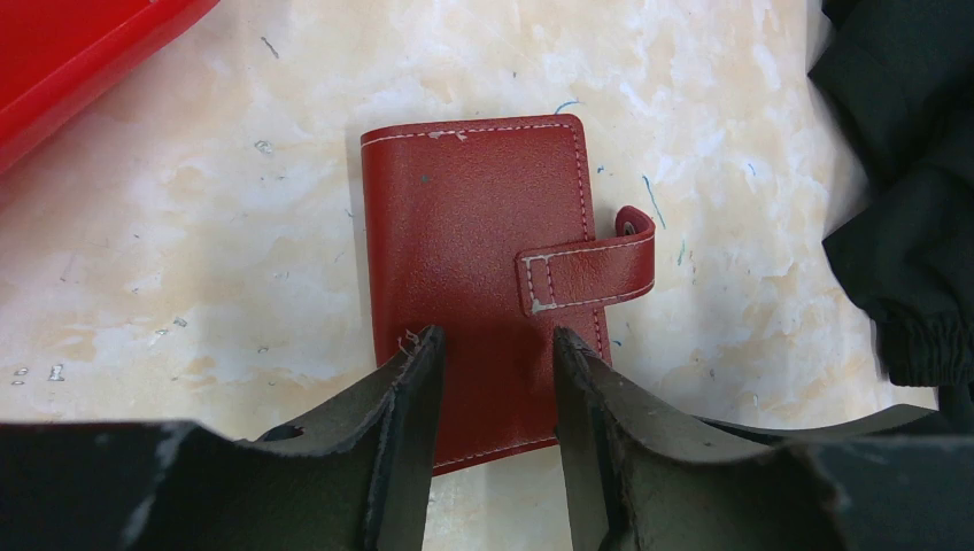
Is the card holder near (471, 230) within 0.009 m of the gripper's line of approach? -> No
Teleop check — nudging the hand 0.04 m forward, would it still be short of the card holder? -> No
